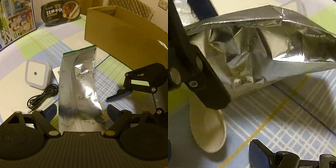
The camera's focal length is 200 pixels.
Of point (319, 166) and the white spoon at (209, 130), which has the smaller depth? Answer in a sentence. Looking at point (319, 166) and the white spoon at (209, 130), the camera sits closer to point (319, 166).
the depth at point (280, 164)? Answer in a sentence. Point (280, 164) is at a depth of 84 mm.
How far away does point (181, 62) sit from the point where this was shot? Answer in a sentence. From the lens, point (181, 62) is about 88 mm away.
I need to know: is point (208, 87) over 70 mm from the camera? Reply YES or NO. YES
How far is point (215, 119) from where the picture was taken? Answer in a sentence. Point (215, 119) lies at roughly 150 mm from the camera.
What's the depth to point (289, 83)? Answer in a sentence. The z-distance from the camera to point (289, 83) is 221 mm.
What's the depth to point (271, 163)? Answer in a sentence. Seen from the camera, point (271, 163) lies at a depth of 94 mm.
